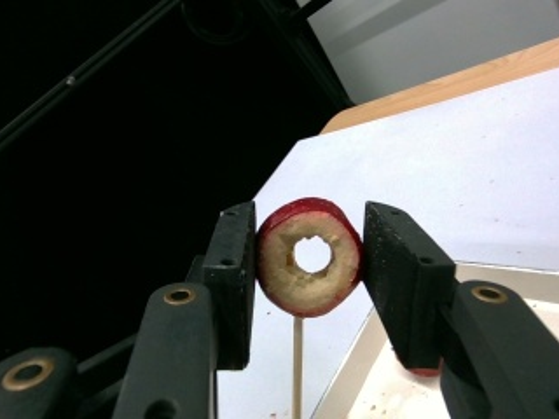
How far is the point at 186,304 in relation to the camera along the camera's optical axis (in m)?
0.066

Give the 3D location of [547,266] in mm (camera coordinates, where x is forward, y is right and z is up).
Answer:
(210, 149, -32)

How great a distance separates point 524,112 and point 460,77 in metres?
0.164

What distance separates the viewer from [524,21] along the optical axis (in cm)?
125.3

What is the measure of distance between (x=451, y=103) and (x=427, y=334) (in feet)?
1.261

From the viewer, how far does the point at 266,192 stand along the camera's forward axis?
1.875 ft

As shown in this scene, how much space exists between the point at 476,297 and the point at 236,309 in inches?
1.71

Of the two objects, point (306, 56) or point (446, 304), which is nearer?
point (446, 304)

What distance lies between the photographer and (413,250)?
0.075m

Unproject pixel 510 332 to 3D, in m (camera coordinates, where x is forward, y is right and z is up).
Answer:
(0.058, 0.036, -0.019)

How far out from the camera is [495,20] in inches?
51.11

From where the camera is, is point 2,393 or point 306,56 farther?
point 306,56

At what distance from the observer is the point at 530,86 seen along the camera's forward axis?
0.332 m

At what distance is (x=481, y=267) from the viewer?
216mm

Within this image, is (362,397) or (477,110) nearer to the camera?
(362,397)

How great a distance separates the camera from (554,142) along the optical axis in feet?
0.885

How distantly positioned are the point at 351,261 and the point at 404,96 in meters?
0.481
